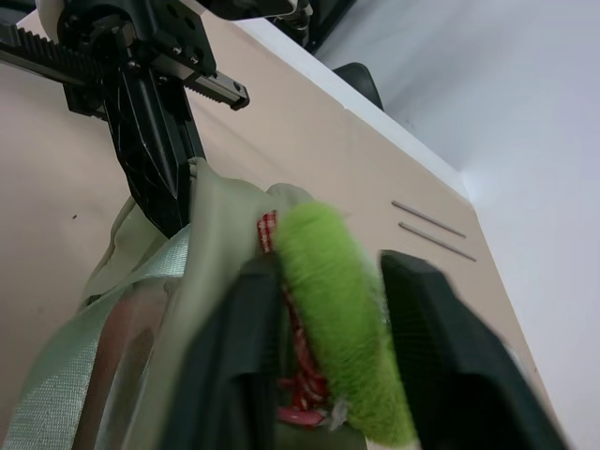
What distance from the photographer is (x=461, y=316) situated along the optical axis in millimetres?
68

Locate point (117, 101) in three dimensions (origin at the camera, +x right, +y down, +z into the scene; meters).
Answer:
(-0.068, -0.046, 0.139)

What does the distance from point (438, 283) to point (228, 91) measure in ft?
0.49

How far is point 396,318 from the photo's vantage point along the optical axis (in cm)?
8.4

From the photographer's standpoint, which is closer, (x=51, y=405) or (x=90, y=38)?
(x=51, y=405)

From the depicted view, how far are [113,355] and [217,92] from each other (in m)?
0.13

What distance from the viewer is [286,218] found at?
0.10 metres

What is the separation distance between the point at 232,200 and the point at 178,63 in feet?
0.24

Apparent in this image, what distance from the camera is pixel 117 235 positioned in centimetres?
16.7

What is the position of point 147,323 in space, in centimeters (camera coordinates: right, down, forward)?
(-4.2, 2.8, 10.5)

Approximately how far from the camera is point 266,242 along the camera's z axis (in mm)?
106

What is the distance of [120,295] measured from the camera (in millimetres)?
108

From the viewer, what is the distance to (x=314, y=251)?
0.309 ft

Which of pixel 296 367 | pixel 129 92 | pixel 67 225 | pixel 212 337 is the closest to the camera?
pixel 212 337

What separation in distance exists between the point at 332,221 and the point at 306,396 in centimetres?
4.5

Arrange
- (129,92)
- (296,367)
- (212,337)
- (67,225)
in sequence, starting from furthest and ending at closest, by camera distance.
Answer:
(67,225), (129,92), (296,367), (212,337)

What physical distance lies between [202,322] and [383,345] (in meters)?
0.04

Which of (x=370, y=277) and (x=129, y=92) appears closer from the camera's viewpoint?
(x=370, y=277)

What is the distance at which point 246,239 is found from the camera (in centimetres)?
10.5

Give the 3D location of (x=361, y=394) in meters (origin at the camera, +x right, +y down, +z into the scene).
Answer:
(0.016, 0.041, 0.089)

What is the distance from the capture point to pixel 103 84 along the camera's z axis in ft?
0.46

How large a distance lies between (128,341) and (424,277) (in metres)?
0.08

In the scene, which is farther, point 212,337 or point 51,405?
point 51,405
